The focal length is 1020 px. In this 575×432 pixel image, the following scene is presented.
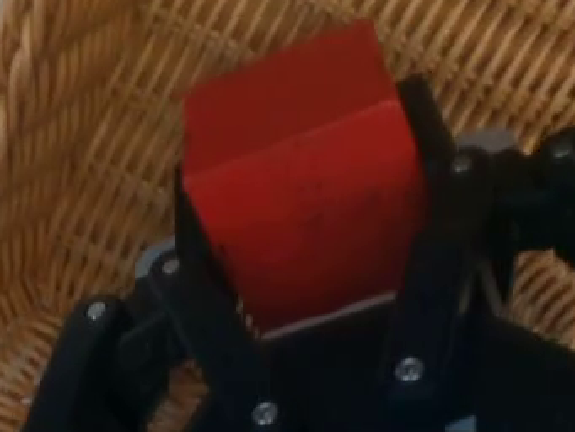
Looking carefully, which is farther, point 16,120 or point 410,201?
point 16,120

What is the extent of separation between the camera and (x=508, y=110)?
0.996ft

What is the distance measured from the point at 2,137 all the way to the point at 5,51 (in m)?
0.023

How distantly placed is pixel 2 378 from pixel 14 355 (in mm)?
10

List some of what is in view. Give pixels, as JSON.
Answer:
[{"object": "cube", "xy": [307, 186]}]

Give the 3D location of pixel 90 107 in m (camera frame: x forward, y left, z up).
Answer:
(0.302, 0.058, 0.032)

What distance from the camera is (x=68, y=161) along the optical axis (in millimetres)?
316

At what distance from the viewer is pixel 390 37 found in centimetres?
29.8

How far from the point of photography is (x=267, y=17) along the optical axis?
0.298m

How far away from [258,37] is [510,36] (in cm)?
6.9

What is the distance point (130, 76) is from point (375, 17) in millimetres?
73

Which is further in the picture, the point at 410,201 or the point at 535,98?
the point at 535,98

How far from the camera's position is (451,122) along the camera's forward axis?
307mm

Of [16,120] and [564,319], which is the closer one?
[16,120]

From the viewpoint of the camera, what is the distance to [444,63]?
0.298m

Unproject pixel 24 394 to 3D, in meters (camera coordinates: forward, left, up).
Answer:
(0.326, 0.086, -0.058)

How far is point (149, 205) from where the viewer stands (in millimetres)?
323

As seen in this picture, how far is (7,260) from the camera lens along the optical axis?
0.317 metres
